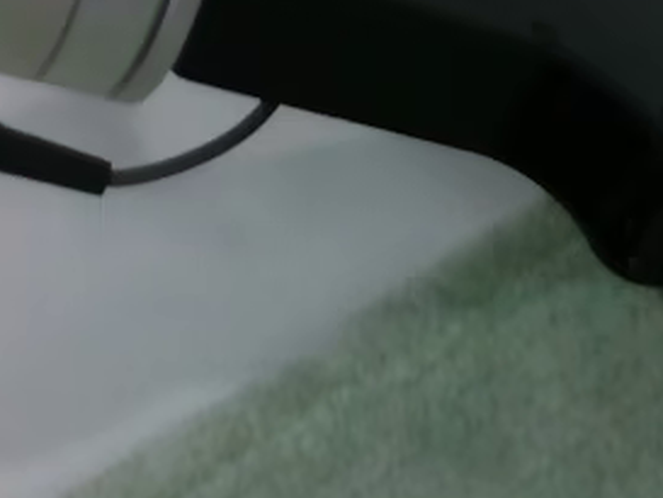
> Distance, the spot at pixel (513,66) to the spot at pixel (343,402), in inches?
3.1
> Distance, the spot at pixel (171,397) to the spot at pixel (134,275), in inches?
1.4
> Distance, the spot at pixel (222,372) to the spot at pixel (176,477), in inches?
1.2
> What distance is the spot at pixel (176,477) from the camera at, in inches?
11.2
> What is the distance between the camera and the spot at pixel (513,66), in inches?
9.5
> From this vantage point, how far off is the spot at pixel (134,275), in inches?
13.1
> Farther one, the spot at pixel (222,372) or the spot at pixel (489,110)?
spot at pixel (222,372)
